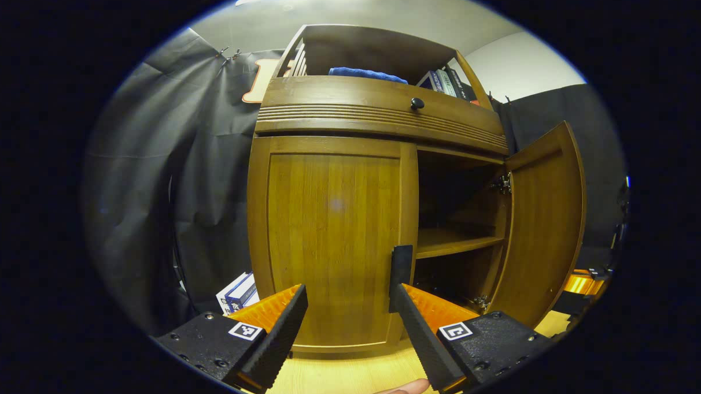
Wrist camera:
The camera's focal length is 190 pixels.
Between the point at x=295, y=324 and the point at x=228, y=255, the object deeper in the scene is the point at x=228, y=255.
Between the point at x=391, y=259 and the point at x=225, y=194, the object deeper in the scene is the point at x=225, y=194.
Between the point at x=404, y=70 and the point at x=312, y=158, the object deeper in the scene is the point at x=404, y=70.
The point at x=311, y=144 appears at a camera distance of 27.2 centimetres.
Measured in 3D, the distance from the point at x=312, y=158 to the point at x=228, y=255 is 58.1 centimetres.
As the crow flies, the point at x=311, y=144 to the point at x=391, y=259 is 24.8 centimetres.
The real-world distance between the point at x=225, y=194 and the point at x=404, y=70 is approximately 90.9 centimetres.
